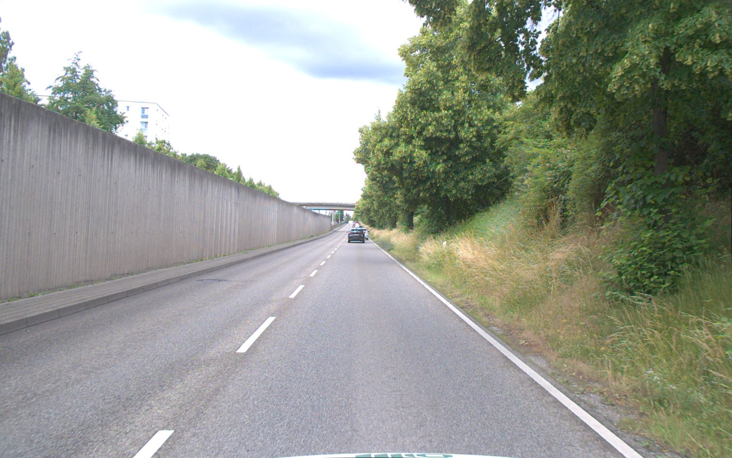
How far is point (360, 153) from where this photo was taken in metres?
29.1

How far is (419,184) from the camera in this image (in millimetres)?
27424

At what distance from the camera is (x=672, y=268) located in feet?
27.1

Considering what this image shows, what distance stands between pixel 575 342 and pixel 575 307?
60.7 inches

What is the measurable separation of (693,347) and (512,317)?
474cm

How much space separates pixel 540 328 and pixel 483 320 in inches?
59.9

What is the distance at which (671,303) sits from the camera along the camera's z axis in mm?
7445

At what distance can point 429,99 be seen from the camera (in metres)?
27.2

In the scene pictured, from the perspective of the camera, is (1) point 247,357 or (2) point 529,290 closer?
(1) point 247,357

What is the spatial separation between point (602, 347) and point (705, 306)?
1.20 m

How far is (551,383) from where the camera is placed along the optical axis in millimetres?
6173

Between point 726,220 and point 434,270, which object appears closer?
point 726,220

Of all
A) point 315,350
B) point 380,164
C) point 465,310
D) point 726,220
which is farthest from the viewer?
point 380,164

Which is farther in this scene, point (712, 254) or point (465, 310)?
point (465, 310)

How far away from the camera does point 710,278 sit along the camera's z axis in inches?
288

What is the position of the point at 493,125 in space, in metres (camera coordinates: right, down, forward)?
(5.19, -4.07, 26.28)

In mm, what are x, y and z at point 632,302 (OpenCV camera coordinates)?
(3496, 982, 8251)

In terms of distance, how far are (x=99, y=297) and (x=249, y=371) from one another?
21.5 feet

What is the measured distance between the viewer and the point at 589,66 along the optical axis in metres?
7.98

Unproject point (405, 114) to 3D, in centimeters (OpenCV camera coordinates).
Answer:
(146, -471, 2739)

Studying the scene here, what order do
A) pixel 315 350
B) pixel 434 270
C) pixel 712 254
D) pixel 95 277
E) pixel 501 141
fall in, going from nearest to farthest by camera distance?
pixel 315 350, pixel 712 254, pixel 95 277, pixel 434 270, pixel 501 141

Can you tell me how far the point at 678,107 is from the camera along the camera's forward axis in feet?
30.0

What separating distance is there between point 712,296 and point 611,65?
2865mm
